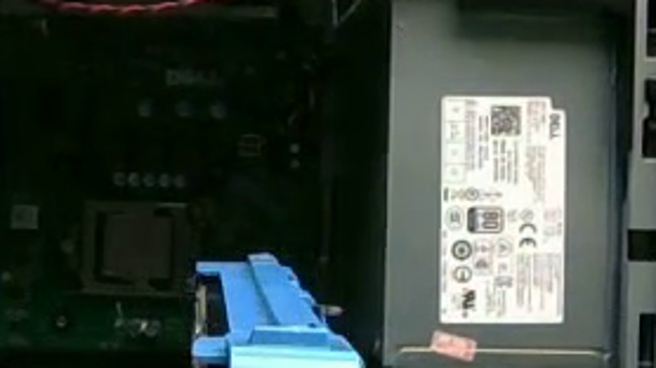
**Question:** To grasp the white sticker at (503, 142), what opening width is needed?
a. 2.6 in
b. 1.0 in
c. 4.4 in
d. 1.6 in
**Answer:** d.

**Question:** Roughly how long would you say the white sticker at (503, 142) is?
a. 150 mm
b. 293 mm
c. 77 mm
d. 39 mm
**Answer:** c.

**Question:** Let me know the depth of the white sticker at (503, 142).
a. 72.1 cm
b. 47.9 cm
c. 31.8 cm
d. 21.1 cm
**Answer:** c.

